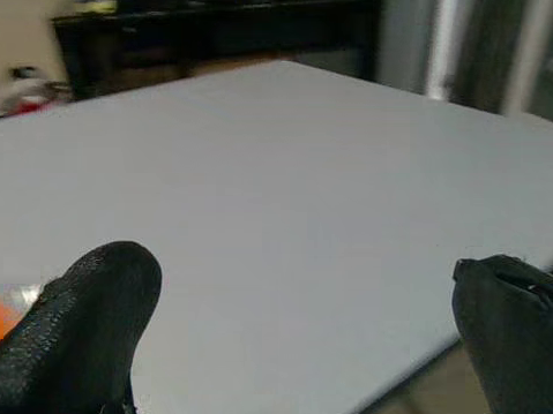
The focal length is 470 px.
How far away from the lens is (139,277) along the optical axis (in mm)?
90

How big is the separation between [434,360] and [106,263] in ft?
0.740

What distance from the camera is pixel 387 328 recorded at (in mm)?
282

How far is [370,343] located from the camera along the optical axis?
0.894 ft

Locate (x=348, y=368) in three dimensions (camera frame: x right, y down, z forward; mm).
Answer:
(39, 89, 257)

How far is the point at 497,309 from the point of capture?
8.4 centimetres

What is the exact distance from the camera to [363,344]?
0.272 m

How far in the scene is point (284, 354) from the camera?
0.266m

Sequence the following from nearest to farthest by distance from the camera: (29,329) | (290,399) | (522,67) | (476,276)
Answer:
(29,329) < (476,276) < (290,399) < (522,67)

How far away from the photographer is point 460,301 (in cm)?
9.8

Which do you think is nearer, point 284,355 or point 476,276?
point 476,276

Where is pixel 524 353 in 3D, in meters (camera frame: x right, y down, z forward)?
(0.040, 0.024, 0.075)

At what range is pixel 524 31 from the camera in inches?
45.09

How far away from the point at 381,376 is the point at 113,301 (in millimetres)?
207

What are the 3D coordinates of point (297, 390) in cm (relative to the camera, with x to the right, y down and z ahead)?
(1.1, 9.7, 24.5)

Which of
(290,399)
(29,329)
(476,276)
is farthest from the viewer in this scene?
(290,399)

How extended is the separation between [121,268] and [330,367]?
19.7 cm

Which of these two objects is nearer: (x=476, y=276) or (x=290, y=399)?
(x=476, y=276)

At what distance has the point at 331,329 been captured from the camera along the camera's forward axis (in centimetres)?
28.2

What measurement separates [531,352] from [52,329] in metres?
0.072

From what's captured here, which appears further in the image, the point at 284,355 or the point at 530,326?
the point at 284,355

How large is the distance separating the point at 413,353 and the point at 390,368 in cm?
1.8
